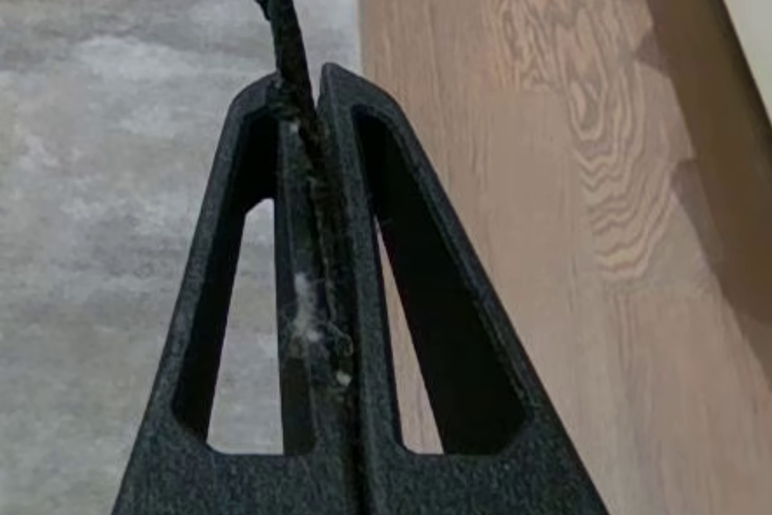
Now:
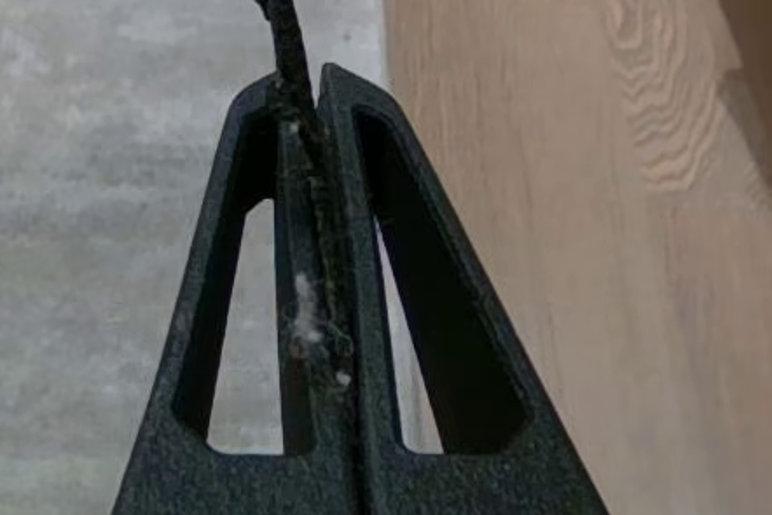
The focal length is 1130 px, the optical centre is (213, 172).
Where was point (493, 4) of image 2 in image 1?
[467, 96]
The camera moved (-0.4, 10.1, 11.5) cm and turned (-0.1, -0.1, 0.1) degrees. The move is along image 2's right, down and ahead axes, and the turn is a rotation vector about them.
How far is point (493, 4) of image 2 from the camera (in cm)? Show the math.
Same point in image 1: (467, 96)
Lens distortion: small
Corrected for the turn = (467, 96) rotated by (0.1, 0.1, -0.1) degrees = (469, 94)
Disparity in y = 94 - 4 = 90 px
Pixels from centre = 94 - 172 = -78 px
Depth = (focal length · move down - pixels from centre · move ahead) / disparity = (1130 · 10.1 - (-78) · 11.5) / 90 = (11413 - (-897)) / 90 = 12310 / 90 = 136.8 cm
